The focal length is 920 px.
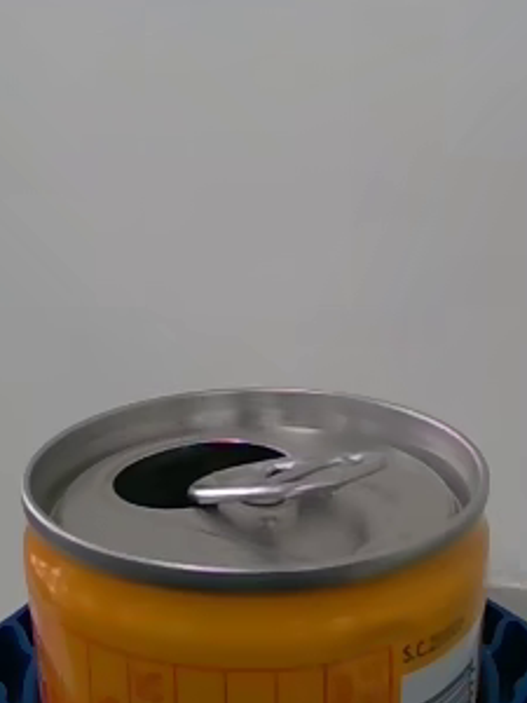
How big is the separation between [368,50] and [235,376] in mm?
154

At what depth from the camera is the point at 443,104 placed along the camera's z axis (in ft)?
0.999

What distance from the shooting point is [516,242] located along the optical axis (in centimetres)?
30.1

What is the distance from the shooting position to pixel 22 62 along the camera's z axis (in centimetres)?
44.3

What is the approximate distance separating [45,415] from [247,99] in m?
0.242

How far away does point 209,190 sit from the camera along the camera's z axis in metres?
0.385

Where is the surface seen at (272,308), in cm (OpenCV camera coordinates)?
(0.4, -1.8, 38.0)

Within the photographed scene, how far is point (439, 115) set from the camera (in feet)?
1.004

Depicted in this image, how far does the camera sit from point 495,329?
1.032 feet

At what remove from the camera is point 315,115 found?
33.9 centimetres

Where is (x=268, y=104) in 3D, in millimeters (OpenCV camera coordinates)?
(2, -96, 351)

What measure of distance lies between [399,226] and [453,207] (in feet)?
0.076

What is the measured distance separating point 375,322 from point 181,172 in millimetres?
111

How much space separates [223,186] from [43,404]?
202 millimetres

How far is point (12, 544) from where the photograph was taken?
1.942ft

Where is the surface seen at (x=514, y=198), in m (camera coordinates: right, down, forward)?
(0.081, -0.050, 0.297)

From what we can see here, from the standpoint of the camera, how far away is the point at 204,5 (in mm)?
359

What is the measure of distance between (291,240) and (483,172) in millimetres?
88
